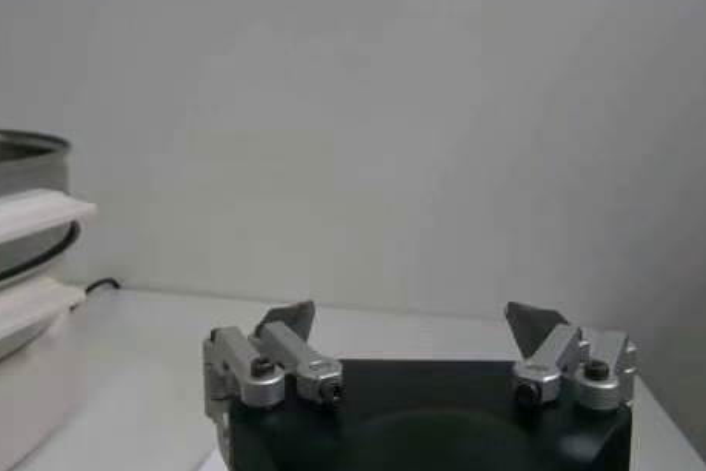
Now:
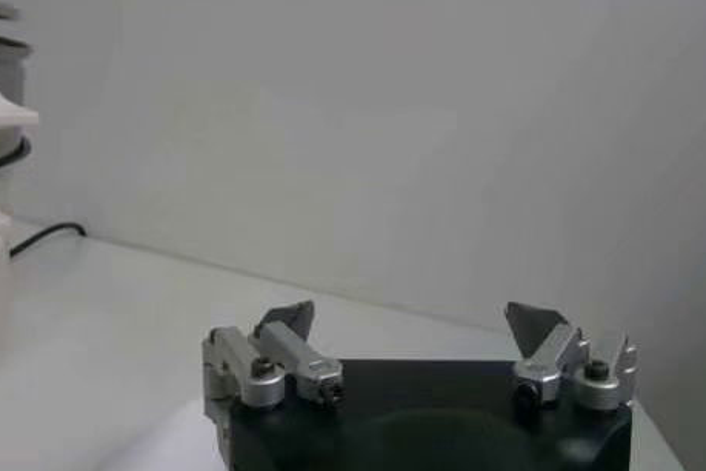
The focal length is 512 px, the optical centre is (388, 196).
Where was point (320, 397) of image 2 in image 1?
on the gripper
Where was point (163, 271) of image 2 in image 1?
[197, 311]
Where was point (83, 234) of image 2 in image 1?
[117, 287]
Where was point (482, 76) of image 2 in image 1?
[456, 100]
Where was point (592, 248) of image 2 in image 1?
[575, 238]
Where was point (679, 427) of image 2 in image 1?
[675, 385]
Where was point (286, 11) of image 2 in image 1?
[275, 66]
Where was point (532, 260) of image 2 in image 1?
[524, 256]
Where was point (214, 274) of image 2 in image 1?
[242, 308]
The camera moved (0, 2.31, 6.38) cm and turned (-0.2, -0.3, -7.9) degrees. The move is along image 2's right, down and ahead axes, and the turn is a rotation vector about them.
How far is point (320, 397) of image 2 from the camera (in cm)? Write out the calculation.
Match in image 1: it moves with the camera, so can't triangulate
Depth ≈ 14.2 cm
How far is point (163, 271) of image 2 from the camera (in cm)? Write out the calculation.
Match in image 1: (197, 311)
Lens distortion: small
With the camera's turn undone = (197, 311) rotated by (0.2, 0.3, 7.9) degrees = (186, 282)
Shift in x = 186 - 163 = 23 px
Pixels from centre = 186 - 388 = -202 px
Depth = (focal length * move right - pixels from centre * move ahead) / shift = (512 * 0 - (-202) * 6.38) / 23 = (0 - (-1288.76)) / 23 = 1288.76 / 23 = 56.0 cm
